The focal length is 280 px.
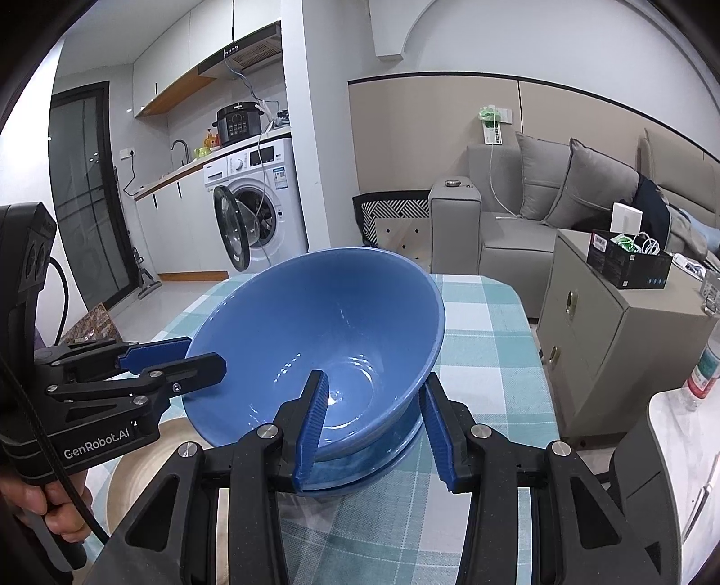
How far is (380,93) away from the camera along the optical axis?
4.211ft

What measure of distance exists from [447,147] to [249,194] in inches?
45.39

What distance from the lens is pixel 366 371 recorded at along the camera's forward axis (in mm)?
195

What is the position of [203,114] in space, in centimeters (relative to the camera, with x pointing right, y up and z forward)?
(-145.8, 169.0, 157.3)

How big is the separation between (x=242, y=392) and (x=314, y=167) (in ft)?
4.032

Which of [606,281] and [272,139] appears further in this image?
[272,139]

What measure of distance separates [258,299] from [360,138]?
167.0 cm

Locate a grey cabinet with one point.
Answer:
(621,333)

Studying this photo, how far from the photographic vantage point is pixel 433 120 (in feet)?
4.281

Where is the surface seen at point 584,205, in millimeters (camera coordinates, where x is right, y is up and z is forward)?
(908, 452, 852)

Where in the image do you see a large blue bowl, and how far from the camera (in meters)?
(315,333), 0.220 meters

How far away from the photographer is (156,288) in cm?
193.6

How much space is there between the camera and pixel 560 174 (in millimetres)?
990

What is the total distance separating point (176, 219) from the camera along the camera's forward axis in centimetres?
160.6

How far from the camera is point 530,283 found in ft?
3.026

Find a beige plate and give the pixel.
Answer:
(135, 455)

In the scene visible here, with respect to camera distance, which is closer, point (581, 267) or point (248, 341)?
point (248, 341)

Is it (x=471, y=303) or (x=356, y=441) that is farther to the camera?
(x=471, y=303)

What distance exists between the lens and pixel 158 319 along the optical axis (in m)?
1.466

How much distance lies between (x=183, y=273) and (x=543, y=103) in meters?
2.885
